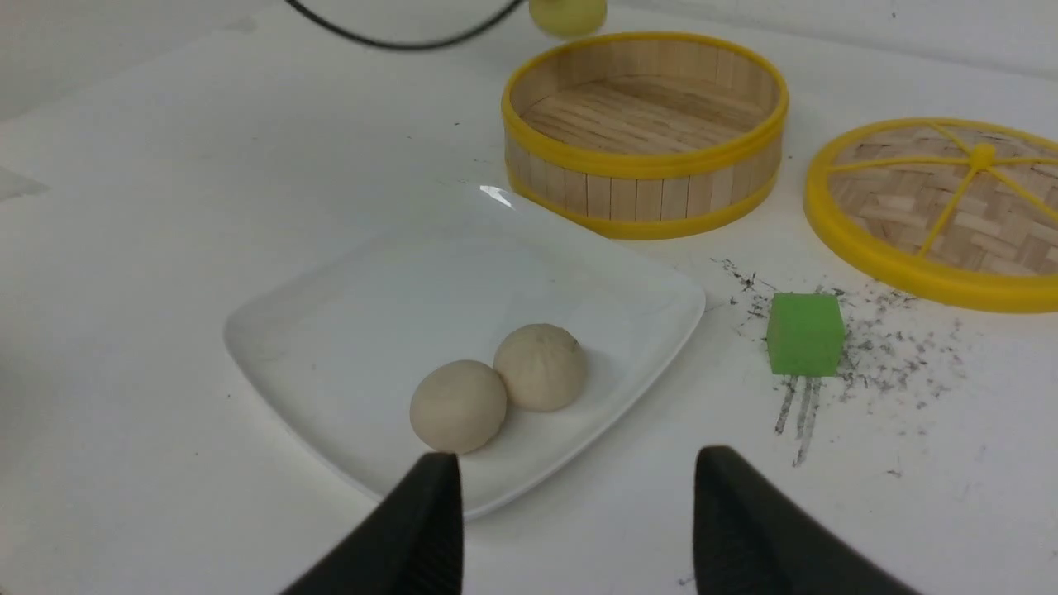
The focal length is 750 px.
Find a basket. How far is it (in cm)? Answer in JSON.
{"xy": [645, 112], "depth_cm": 64.0}
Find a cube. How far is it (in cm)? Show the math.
Pixel: (806, 325)
Edge pixels: (804, 375), (807, 294)
Span in the image = sqrt((807 - 804)^2 + (375 - 294)^2) = 81 px
True span ≈ 4.7 cm
Distance = focal length * true span / span in the image = 750 * 4.7 / 81 = 43.5 cm
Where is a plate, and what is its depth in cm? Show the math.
Pixel: (490, 267)
Edge pixels: (313, 450), (607, 240)
Span in the image = sqrt((607 - 313)^2 + (450 - 240)^2) = 361 px
True span ≈ 23.4 cm
Distance = focal length * true span / span in the image = 750 * 23.4 / 361 = 48.6 cm
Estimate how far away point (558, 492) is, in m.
0.387
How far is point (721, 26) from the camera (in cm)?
83.5
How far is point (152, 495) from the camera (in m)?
0.402
